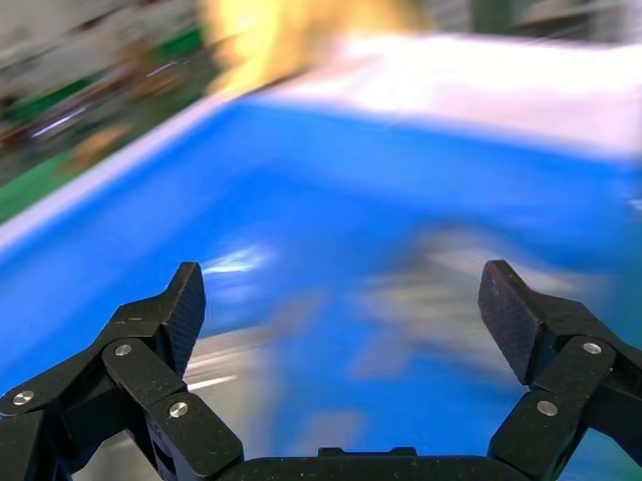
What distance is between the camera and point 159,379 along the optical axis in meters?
0.095

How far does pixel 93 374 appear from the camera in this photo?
0.337 feet

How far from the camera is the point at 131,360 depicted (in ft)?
0.329

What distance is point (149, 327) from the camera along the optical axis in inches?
4.52

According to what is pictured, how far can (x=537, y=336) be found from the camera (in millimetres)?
119

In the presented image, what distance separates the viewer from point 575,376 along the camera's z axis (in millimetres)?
94

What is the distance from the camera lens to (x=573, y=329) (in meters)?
0.114

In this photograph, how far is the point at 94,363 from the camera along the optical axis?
4.07 inches

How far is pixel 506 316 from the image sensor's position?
13.7 centimetres
